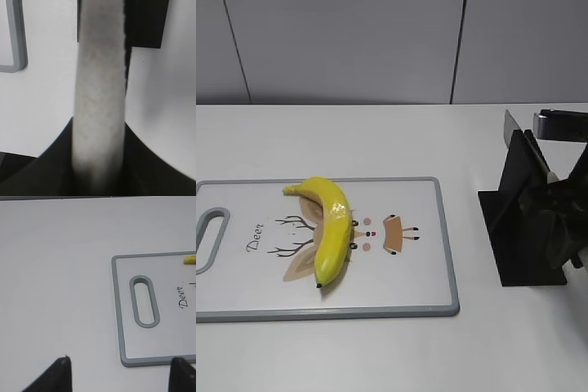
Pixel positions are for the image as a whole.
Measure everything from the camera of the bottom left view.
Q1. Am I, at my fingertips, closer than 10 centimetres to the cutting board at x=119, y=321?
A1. No.

